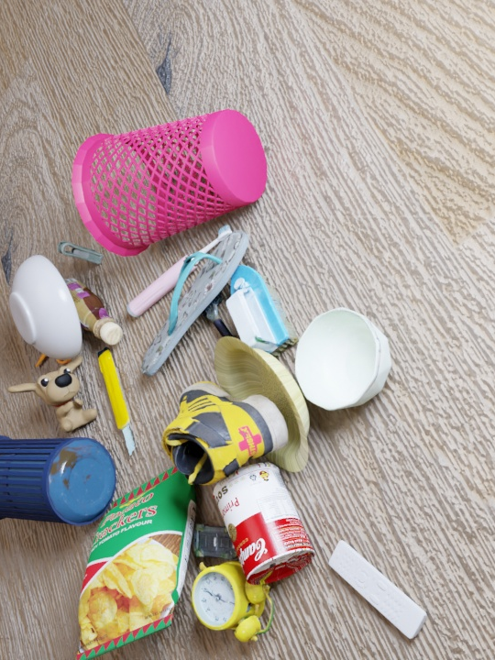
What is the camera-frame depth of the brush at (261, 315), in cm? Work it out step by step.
Opposite edges: (235, 269), (280, 353)
Real size across the line of sight ~ 12.2 cm
Size in the image = sqrt((280 - 235)**2 + (353 - 269)**2) = 95 px
Focal length ~ 840 px
Depth = focal length * real size / size in the image = 840 * 12.2 / 95 = 107.9 cm
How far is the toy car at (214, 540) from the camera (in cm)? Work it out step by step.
Opposite edges: (193, 552), (235, 552)
Real size across the line of sight ~ 5.5 cm
Size in the image = 235 - 193 = 42 px
Depth = focal length * real size / size in the image = 840 * 5.5 / 42 = 110.0 cm
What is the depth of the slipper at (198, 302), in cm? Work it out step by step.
Opposite edges: (244, 231), (142, 373)
Real size across the line of sight ~ 24.5 cm
Size in the image = sqrt((244 - 142)**2 + (373 - 231)**2) = 175 px
Depth = focal length * real size / size in the image = 840 * 24.5 / 175 = 117.6 cm
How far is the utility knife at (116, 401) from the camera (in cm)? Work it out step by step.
Opposite edges: (102, 349), (132, 453)
Real size across the line of sight ~ 16.6 cm
Size in the image = sqrt((132 - 102)**2 + (453 - 349)**2) = 108 px
Depth = focal length * real size / size in the image = 840 * 16.6 / 108 = 129.1 cm
